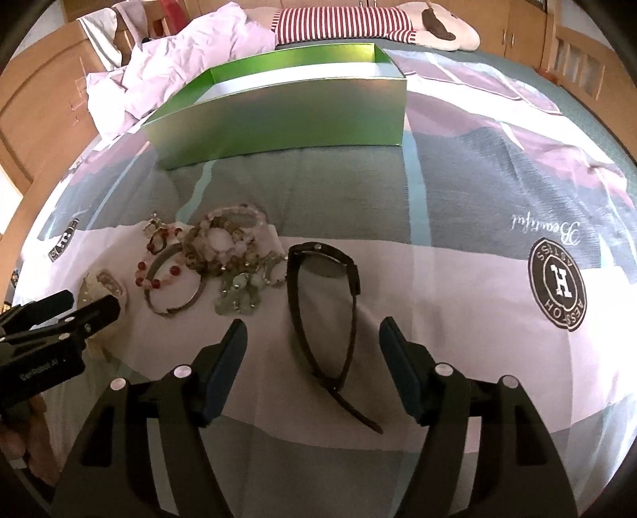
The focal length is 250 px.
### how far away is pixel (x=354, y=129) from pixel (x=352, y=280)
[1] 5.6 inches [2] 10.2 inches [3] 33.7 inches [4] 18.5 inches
1

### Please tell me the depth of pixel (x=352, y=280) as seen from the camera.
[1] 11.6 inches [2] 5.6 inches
2

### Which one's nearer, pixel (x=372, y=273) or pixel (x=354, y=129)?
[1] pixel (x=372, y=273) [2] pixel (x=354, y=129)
1

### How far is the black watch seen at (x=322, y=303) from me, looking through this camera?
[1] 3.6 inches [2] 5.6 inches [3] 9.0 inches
2

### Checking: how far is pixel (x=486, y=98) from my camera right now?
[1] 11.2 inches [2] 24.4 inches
1

